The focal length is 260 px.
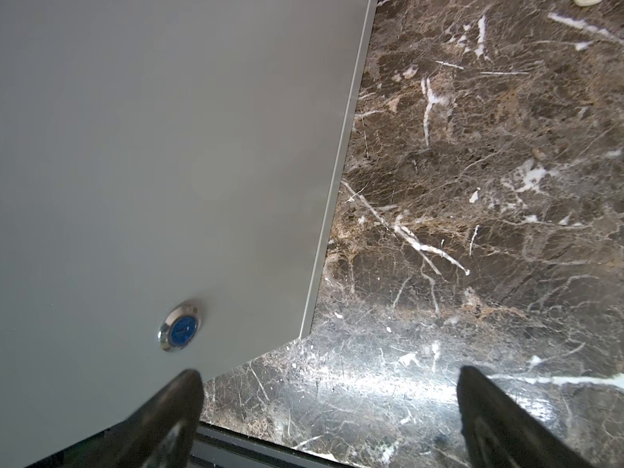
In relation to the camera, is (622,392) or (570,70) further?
(570,70)

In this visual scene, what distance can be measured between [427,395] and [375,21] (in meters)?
0.391

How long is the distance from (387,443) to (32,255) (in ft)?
0.999

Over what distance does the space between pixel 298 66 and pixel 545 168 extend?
0.750ft

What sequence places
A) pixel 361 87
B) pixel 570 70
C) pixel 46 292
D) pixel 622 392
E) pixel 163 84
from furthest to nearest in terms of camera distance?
pixel 361 87 > pixel 570 70 > pixel 622 392 > pixel 163 84 > pixel 46 292

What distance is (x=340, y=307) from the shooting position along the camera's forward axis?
29.8cm

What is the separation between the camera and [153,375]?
155mm

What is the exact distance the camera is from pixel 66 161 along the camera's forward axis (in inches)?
4.24

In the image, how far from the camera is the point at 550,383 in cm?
20.4

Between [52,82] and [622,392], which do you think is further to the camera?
[622,392]

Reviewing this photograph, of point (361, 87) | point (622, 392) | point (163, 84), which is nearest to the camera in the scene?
point (163, 84)

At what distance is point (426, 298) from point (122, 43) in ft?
0.900

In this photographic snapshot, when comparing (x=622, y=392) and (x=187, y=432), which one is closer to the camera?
(x=187, y=432)

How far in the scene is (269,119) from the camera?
199 mm

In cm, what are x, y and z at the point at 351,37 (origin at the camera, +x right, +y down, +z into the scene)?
(4.3, -19.8, 28.0)

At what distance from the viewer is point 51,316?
0.370ft

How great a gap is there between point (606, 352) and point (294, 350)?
285 mm

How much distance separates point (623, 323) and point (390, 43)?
0.327 metres

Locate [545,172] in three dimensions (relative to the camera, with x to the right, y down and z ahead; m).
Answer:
(0.205, -0.051, 0.217)

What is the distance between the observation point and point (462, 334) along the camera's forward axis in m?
0.237

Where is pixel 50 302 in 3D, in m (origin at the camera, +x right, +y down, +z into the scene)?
(-0.103, 0.025, 0.112)

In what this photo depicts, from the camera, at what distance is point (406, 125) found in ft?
0.920

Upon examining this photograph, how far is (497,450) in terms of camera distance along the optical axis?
73 mm
